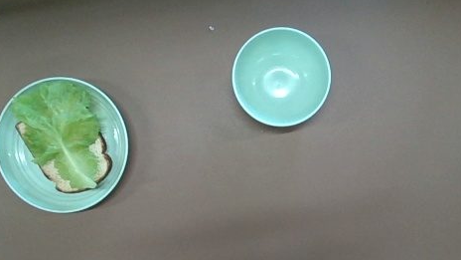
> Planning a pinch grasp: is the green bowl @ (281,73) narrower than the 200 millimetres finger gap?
yep
